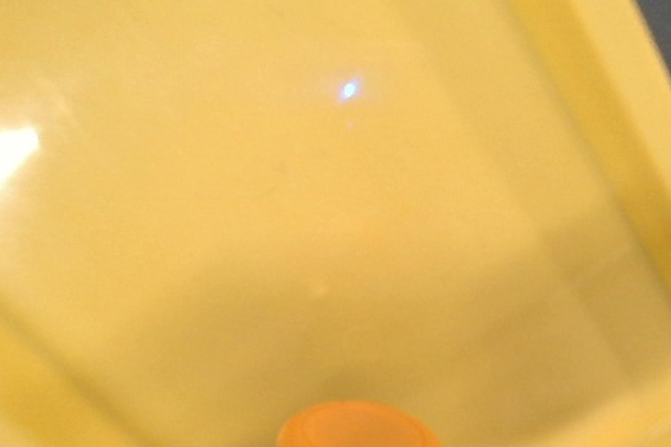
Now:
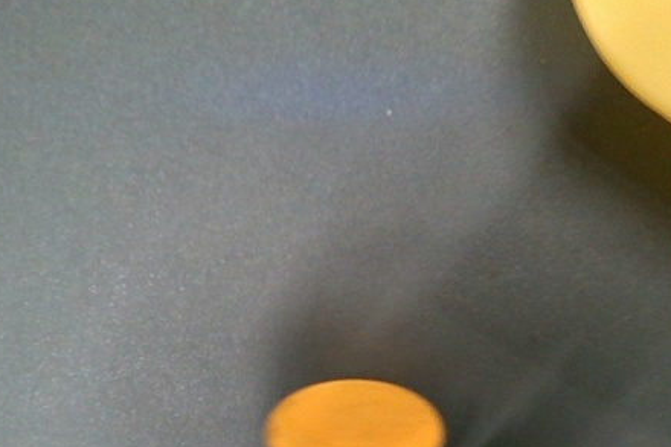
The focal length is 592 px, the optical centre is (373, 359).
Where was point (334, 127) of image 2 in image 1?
out of view
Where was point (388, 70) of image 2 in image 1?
out of view
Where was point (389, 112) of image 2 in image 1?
out of view
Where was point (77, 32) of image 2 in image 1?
out of view
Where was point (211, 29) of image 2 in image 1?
out of view
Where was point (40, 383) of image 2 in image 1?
out of view
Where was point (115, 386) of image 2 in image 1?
out of view
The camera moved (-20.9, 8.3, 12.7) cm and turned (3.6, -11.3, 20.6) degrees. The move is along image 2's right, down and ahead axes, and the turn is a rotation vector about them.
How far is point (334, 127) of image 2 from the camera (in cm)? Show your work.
Match in image 1: out of view, so can't triangulate
Depth by eye ≈ 12.5 cm
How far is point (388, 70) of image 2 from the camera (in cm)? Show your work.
Match in image 1: out of view, so can't triangulate
Depth by eye ≈ 12.0 cm
